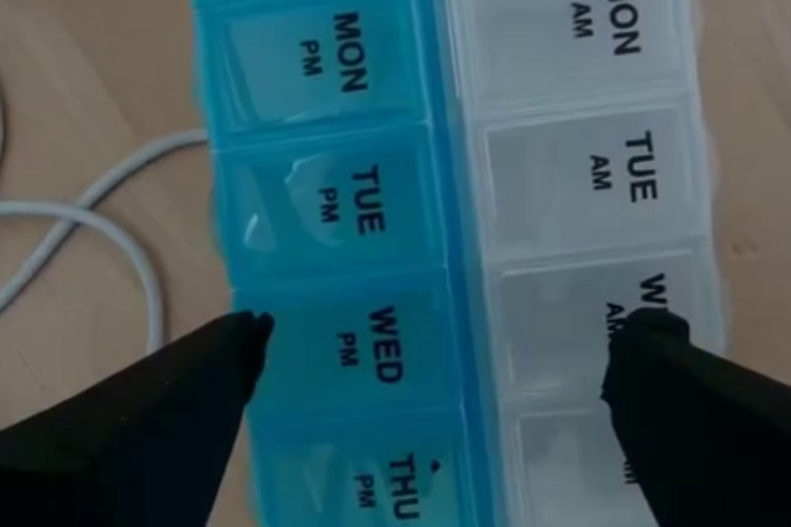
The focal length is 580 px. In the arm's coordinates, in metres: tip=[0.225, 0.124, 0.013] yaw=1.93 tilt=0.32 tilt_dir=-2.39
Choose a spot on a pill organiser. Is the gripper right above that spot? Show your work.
Pill organiser: at (450, 181)
Going straight down, the gripper lands at: (421, 335)
Error right in the picture ≈ 0.005 m
Error up in the picture ≈ 0.028 m
Picture right, in the arm's axes = (cos(yaw), sin(yaw)) = (cos(1.93), sin(1.93)) = (-0.352, 0.936)
Picture up, in the arm's axes = (-sin(yaw), cos(yaw)) = (-0.936, -0.352)
Move = error right × picture right + error up × picture up = 0.005 × (-0.352, 0.936) + 0.028 × (-0.936, -0.352) = (-0.028, -0.005) m
New position = tip + move = (0.225, 0.124) + (-0.028, -0.005) = (0.197, 0.119) m
Distance to move = √((-0.028)² + (-0.005)²) = 0.028 m
Lined up (within 0.02 m)? 0.028 ≥ 0.02, so no
